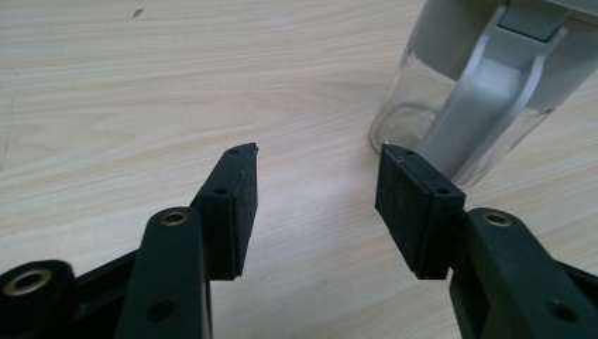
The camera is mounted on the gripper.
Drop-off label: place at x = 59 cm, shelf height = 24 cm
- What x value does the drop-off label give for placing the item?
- The label gives an x value of 59 cm.
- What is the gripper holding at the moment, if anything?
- Nothing
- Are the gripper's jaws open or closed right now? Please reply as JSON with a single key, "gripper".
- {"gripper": "open"}
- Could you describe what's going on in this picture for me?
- Two black gripper fingers reach in from the bottom of the view over a pale wood-grain surface. At the upper right stands a clear container with a grey upper part and a grey handle, partly cut off by the edge of the photo. The rest of the surface is mostly bare, apart from a small dark mark near the top left.
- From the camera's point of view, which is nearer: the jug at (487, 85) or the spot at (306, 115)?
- The jug at (487, 85) is nearer the lens.
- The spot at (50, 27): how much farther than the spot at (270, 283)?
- Looks like 0.095 m.
